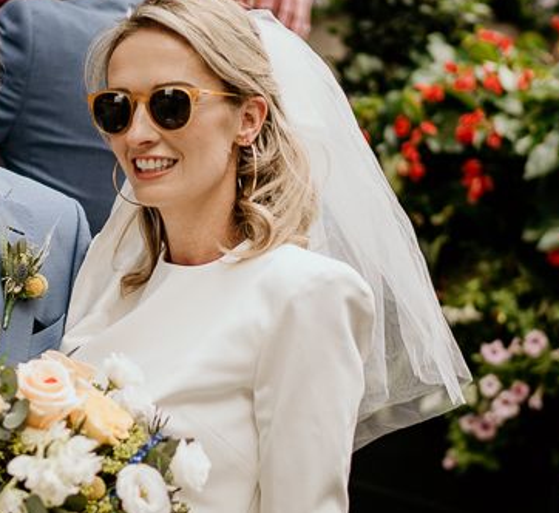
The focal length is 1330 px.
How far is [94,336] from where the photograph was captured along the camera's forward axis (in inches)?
86.9

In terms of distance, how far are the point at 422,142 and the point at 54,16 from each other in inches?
68.6

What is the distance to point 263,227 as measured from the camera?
2.10 meters

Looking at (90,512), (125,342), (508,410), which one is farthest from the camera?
(508,410)

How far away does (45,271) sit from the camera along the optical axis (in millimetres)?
2374

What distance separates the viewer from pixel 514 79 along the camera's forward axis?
4483 mm

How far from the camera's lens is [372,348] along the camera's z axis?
2327 millimetres

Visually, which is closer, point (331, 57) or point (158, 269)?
point (158, 269)

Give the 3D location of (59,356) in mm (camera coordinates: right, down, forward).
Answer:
(-331, 149, 1987)

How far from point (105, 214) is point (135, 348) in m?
1.13

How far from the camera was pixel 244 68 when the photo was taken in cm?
212

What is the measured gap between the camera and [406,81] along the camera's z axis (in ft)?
17.0

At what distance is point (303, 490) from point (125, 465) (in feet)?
0.95

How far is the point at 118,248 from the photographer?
7.64ft

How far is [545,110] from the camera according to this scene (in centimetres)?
434

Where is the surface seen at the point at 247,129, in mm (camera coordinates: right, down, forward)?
(-51, -202, 2141)

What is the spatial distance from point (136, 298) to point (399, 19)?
4008mm

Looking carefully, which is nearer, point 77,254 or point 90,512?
point 90,512

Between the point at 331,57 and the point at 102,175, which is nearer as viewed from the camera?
the point at 102,175

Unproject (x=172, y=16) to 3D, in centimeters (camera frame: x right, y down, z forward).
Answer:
(-17, -37, 208)

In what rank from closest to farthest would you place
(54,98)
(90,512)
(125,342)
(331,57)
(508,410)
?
(90,512)
(125,342)
(54,98)
(508,410)
(331,57)

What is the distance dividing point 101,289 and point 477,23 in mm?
4130

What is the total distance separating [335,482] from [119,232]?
0.63 m
